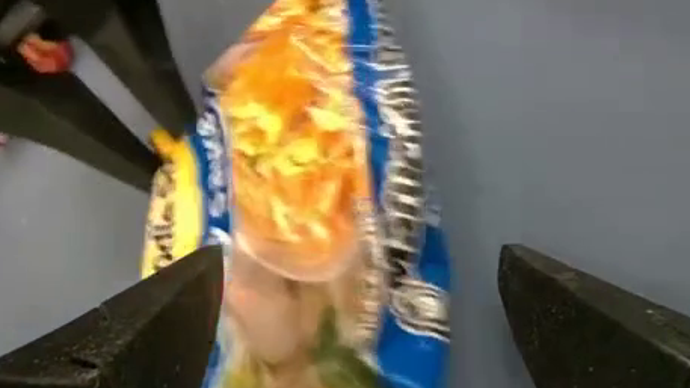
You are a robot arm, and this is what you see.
Estimate, in the real 3D scene, the distance from point (432, 254) to point (482, 195).
(A) 12 mm (B) 45 mm (C) 23 mm
=> (C)
How far away does point (432, 254) sit from the point where this was shot?
(A) 28 mm (B) 247 mm (C) 120 mm (D) 58 mm
=> (C)
Let me know the depth of point (571, 8).
(A) 68 mm (B) 34 mm (C) 132 mm (D) 18 mm
=> (C)
Let me know the depth of point (512, 121).
(A) 216 mm (B) 353 mm (C) 132 mm
=> (C)
Point (345, 243) is how far from point (571, 8)?
(A) 405 mm (B) 87 mm (C) 243 mm (D) 146 mm
=> (B)
How far is point (514, 118) from where the picture was taken?
(A) 62 mm (B) 29 mm (C) 132 mm (D) 284 mm
=> (C)
Where along the depth axis is point (482, 195), counting from the camera?
(A) 259 mm (B) 66 mm (C) 33 mm (D) 131 mm
=> (D)
Work out how far point (511, 387) is from the camera's viewpoint.
(A) 54 mm (B) 113 mm (C) 78 mm
=> (B)
